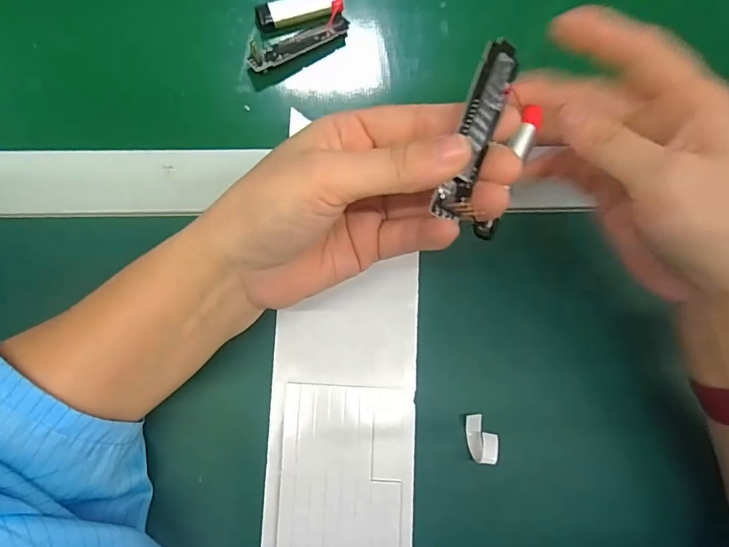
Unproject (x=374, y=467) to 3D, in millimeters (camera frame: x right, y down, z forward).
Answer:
(4, 106, 241)

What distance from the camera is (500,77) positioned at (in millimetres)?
190

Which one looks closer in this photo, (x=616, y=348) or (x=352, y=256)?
(x=352, y=256)

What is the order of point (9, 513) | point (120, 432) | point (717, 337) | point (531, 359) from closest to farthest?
point (9, 513)
point (120, 432)
point (717, 337)
point (531, 359)

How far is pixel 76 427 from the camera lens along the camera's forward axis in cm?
16.7

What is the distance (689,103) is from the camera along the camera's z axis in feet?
0.71

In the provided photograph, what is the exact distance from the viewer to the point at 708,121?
0.699 ft

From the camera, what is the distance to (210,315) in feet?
0.63

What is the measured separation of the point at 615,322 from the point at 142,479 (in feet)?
0.93

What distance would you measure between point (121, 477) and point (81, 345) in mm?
74

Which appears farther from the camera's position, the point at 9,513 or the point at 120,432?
the point at 120,432

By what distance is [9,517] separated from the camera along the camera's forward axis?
0.467ft

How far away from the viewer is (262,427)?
23.9 cm

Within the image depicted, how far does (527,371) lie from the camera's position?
0.942 ft

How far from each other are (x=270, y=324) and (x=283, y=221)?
94 mm

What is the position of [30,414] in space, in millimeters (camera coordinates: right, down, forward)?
(-132, 56, 158)

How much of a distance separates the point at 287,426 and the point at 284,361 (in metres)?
0.04

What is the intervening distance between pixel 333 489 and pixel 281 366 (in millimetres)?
71

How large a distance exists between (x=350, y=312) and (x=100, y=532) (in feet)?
0.52

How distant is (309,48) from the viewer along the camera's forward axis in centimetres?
29.9

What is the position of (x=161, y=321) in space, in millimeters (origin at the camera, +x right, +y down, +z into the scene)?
(-87, 21, 181)

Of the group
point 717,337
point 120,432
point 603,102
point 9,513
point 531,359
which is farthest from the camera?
point 531,359

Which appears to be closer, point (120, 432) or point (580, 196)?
point (120, 432)
